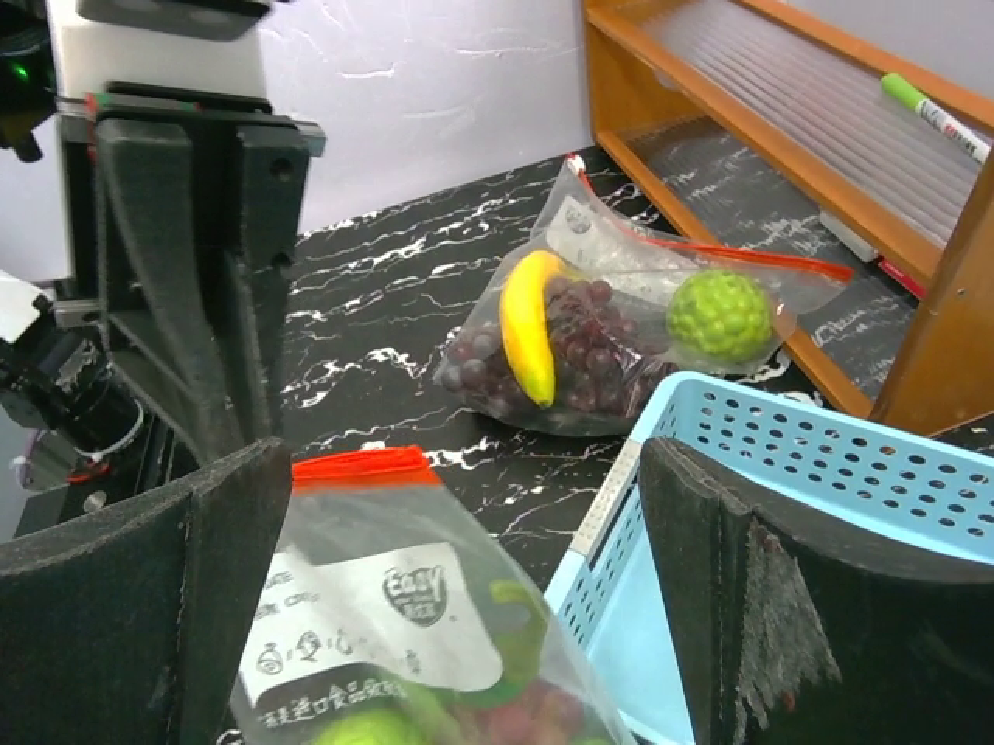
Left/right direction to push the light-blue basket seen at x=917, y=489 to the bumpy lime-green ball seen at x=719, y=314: left.
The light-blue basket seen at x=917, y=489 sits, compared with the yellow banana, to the right in the photo.
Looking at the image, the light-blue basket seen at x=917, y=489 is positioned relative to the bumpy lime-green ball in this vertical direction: down.
